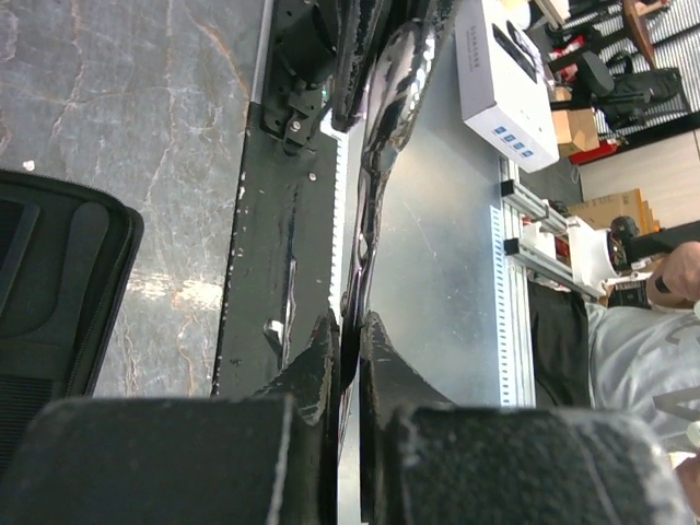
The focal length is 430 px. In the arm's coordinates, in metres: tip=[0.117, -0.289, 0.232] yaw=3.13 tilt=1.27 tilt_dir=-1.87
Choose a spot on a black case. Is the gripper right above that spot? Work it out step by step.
Black case: pixel (69, 237)
Where the gripper would land: (146, 354)
Gap right in the picture ≈ -0.064 m
Gap up in the picture ≈ 0.067 m
Picture right, in the arm's axes = (cos(yaw), sin(yaw)) = (cos(3.13), sin(3.13)) = (-1.000, 0.012)
Picture up, in the arm's axes = (-sin(yaw), cos(yaw)) = (-0.012, -1.000)
Move = gap right × picture right + gap up × picture up = -0.064 × (-1.000, 0.012) + 0.067 × (-0.012, -1.000) = (0.063, -0.068) m
Goal = tip + move = (0.117, -0.289) + (0.063, -0.068) = (0.180, -0.357) m
Length of the move = √(0.063² + (-0.068)²) = 0.093 m
Lined up (within 0.02 m)? 0.093 ≥ 0.02, so no
